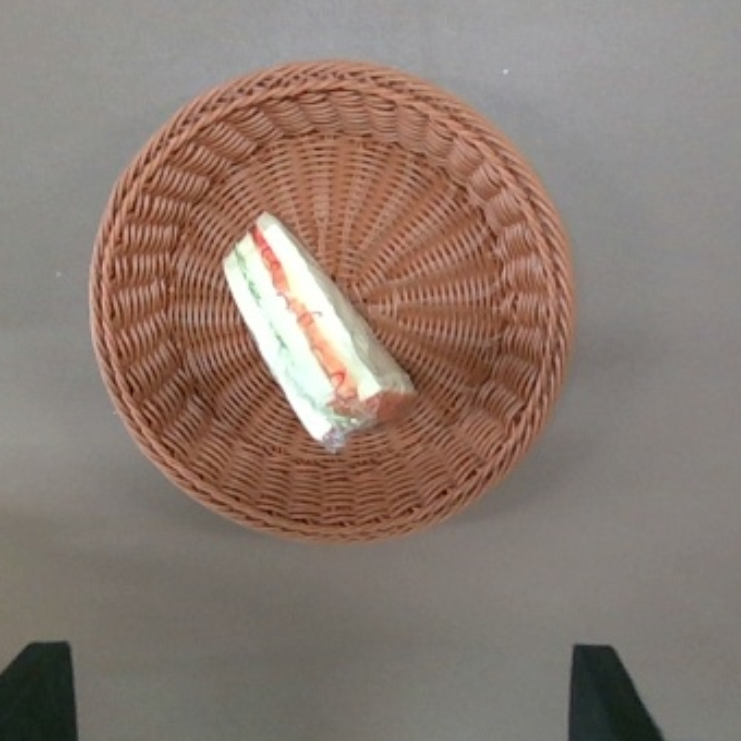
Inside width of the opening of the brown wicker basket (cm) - 27.4 centimetres
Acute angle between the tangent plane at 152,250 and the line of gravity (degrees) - 30°
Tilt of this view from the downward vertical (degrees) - 13°
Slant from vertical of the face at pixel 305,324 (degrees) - 49°
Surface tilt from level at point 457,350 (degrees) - 1°
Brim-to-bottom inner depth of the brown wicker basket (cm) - 4.4 centimetres
